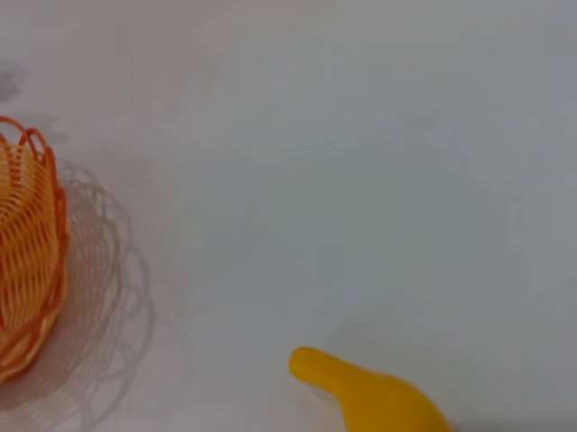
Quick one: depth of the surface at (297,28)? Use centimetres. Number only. 40.2
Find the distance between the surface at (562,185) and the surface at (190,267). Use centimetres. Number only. 18.3
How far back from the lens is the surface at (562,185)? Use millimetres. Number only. 263
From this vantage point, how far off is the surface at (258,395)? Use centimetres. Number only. 22.0
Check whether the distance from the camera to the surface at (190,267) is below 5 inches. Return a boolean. False
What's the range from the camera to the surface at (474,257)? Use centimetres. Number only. 24.5
